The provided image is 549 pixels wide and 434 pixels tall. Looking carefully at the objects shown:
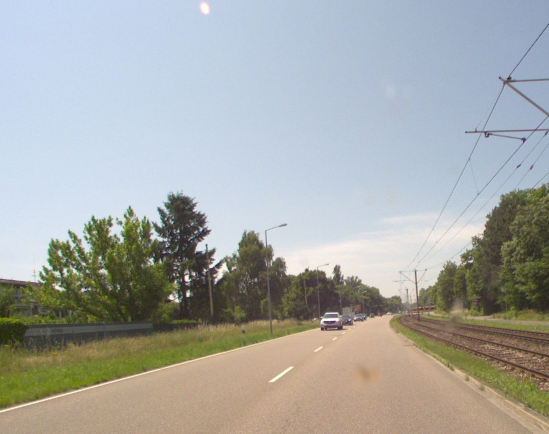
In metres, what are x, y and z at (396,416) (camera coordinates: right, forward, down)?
(1.72, 6.36, 2.78)

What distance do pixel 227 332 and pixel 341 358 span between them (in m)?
24.2

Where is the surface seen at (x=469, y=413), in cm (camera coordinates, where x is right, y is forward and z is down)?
(280, 630, 276)

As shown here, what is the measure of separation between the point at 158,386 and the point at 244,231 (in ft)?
215

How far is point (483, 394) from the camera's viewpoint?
25.5ft

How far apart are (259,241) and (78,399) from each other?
65311 mm

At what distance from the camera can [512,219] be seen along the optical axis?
56.1 m

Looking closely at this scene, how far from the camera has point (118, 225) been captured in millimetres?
43201

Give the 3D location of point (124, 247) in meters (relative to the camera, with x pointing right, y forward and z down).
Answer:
(-11.42, 40.76, 2.63)

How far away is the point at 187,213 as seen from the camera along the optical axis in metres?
60.9

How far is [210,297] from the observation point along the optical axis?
5970 cm

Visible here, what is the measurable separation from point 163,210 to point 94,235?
874 inches

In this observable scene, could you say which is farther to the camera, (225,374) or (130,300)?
(130,300)

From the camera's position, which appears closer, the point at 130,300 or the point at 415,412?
the point at 415,412

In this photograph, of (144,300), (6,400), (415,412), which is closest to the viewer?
(415,412)

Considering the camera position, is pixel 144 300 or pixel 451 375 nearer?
pixel 451 375

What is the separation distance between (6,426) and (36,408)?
156cm

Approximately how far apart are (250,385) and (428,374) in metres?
4.11

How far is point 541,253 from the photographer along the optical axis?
44.7 metres

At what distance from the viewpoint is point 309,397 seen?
8315mm

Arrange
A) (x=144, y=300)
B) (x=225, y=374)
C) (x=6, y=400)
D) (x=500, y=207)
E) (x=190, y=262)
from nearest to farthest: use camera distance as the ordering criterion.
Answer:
(x=6, y=400) < (x=225, y=374) < (x=144, y=300) < (x=190, y=262) < (x=500, y=207)

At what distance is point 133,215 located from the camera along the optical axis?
45.2 m

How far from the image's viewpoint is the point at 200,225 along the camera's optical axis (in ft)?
210
